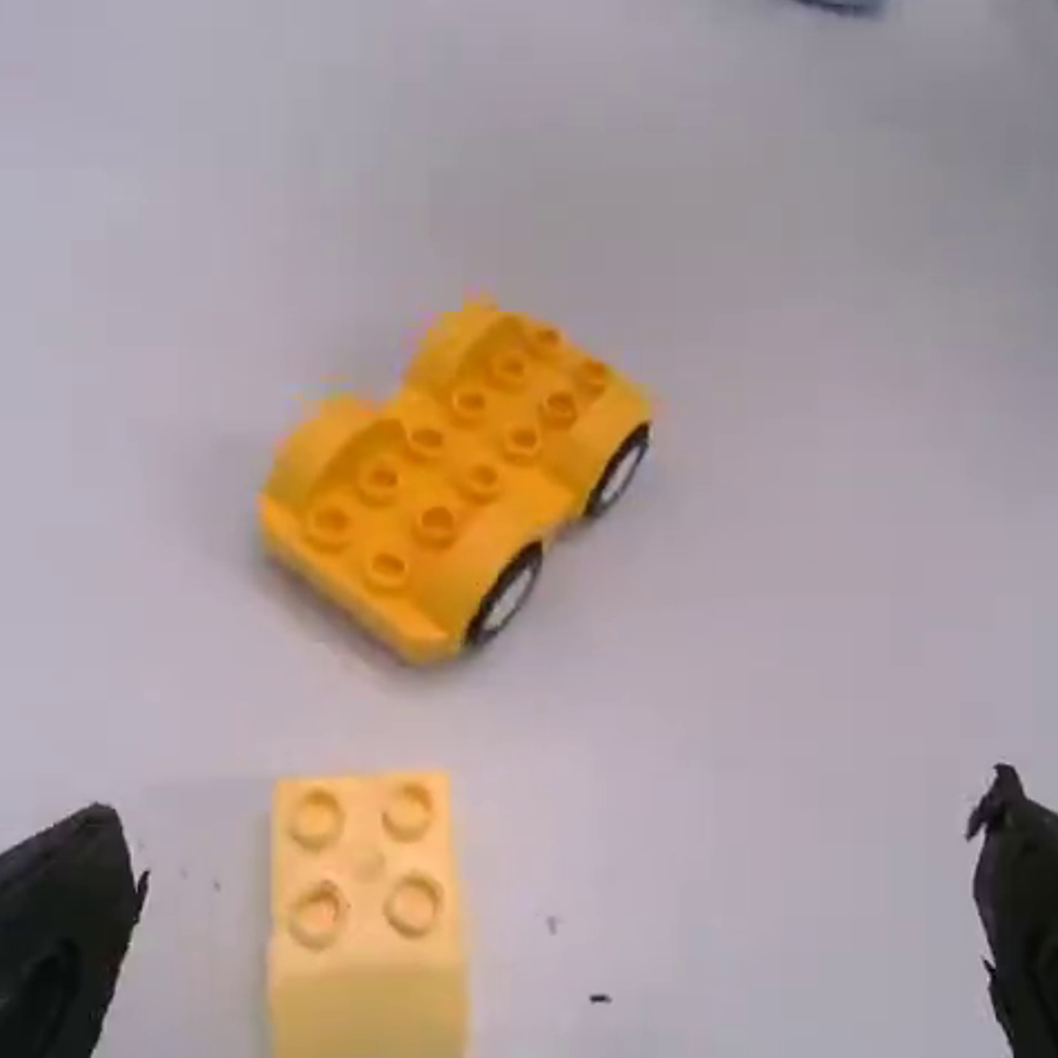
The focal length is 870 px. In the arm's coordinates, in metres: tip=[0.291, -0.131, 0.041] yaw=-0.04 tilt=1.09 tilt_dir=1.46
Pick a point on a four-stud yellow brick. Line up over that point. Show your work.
Four-stud yellow brick: pixel (367, 912)
Going straight down, the gripper lands at: (491, 976)
Offset right in the picture ≈ -0.023 m
Offset up in the picture ≈ 0.006 m
Picture right, in the arm's axes = (cos(yaw), sin(yaw)) = (cos(-0.04), sin(-0.04)) = (0.999, -0.040)
Picture up, in the arm's axes = (-sin(yaw), cos(yaw)) = (0.040, 0.999)
Move = offset right · picture right + offset up · picture up = -0.023 · (0.999, -0.040) + 0.006 · (0.040, 0.999) = (-0.023, 0.007) m
New position = tip + move = (0.291, -0.131) + (-0.023, 0.007) = (0.268, -0.124) m
Length of the move = √((-0.023)² + 0.007²) = 0.024 m
Lined up already (within 0.02 m)? 0.024 ≥ 0.02, so no
